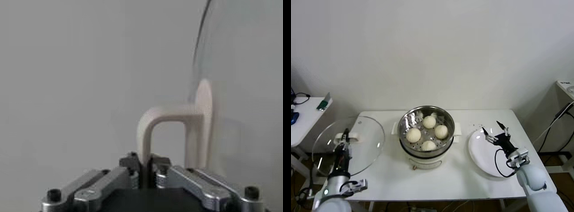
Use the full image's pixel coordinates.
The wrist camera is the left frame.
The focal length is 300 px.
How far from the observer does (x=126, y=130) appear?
73.1 cm

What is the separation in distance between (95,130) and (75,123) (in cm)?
5.2

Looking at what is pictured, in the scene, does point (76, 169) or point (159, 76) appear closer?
point (159, 76)

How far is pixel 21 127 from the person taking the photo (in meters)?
0.73

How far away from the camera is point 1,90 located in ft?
2.29

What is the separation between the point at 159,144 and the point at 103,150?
14.0 centimetres

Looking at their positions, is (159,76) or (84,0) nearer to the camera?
(84,0)

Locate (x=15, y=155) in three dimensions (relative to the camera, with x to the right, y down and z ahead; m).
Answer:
(-0.329, 0.128, 0.764)

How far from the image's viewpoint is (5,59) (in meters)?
0.67

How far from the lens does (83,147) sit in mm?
754

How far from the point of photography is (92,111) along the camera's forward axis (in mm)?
713

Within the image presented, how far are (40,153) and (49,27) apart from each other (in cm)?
32.6

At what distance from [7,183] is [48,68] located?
0.35 metres

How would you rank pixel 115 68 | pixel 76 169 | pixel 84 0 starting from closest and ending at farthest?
pixel 84 0 < pixel 115 68 < pixel 76 169

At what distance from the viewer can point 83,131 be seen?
29.00 inches

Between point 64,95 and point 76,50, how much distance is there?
0.379 ft

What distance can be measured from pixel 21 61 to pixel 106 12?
22.8 cm

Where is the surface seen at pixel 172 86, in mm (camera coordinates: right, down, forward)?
(69, -44, 680)

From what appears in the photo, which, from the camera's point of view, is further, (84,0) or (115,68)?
(115,68)

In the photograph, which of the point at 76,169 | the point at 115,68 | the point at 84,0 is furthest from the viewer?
the point at 76,169

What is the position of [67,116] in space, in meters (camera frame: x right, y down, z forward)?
(-0.180, 0.025, 0.720)

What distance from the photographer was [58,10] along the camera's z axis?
62.0 cm

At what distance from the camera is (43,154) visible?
765 mm
